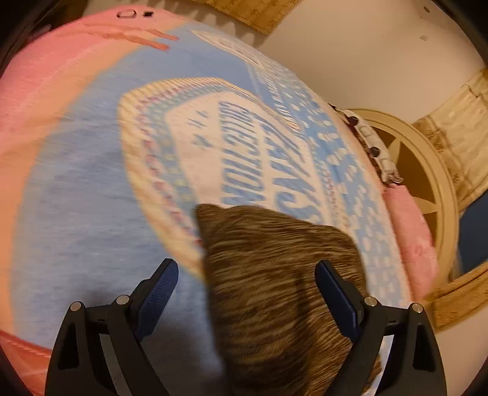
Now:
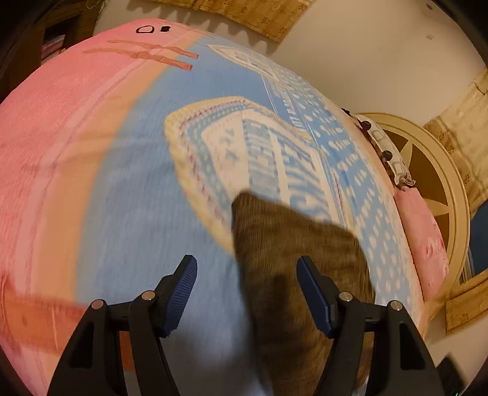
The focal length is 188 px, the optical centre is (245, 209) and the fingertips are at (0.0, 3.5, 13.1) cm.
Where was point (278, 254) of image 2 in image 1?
[264, 265]
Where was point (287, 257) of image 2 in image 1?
[276, 266]
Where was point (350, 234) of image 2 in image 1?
[349, 238]
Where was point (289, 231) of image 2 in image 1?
[280, 238]
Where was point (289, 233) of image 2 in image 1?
[280, 241]
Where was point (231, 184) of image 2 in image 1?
[198, 177]
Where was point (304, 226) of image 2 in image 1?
[299, 232]
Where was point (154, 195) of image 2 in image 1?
[93, 191]
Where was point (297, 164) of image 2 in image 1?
[283, 154]
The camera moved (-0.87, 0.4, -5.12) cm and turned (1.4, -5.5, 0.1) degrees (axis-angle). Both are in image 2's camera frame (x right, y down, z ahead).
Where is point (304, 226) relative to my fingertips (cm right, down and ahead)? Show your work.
Same point in image 1: (299, 232)
Lens distortion: too large to triangulate
Depth by eye ≈ 19.9 cm
Right of the camera ≈ 6.5 cm
Down from the camera ≈ 1.9 cm
Offset = (right, down, depth) − fingertips = (6.5, 1.9, 19.9) − (0.0, 3.5, 13.1) = (6.5, -1.6, 6.8) cm
Would closing now pinch that exact spot? no
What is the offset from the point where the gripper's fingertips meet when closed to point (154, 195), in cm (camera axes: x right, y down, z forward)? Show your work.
Same point in image 1: (93, 191)
Lens distortion: too large to triangulate
Depth by eye ≈ 15.1 cm
Right of the camera ≈ -8.0 cm
Down from the camera ≈ -1.2 cm
Offset = (right, down, depth) − fingertips = (-8.0, -1.2, 15.1) − (0.0, 3.5, 13.1) = (-8.0, -4.7, 2.0) cm
Would closing now pinch that exact spot? no
